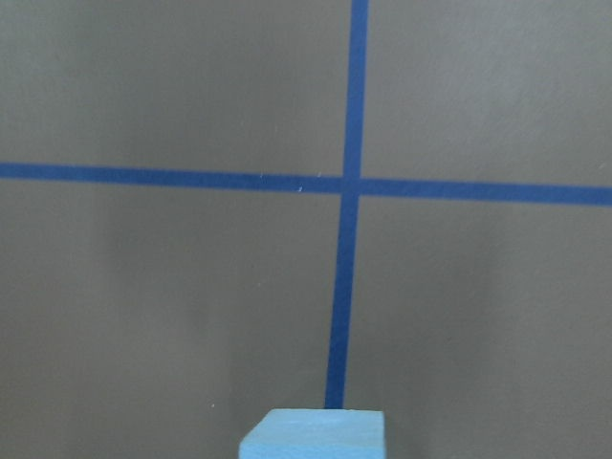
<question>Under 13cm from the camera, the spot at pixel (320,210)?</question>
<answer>No</answer>
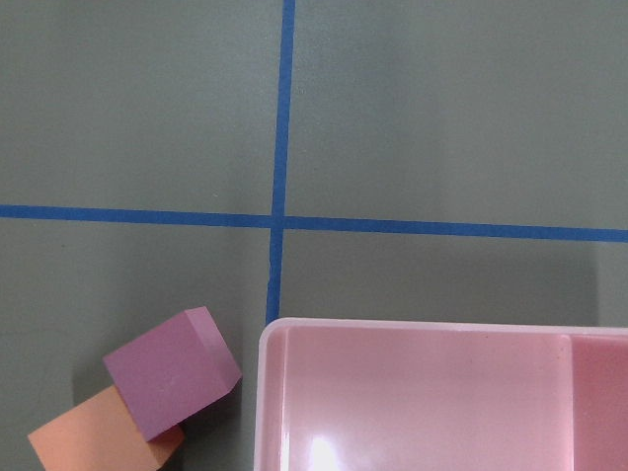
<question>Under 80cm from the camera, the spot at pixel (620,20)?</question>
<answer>Yes</answer>
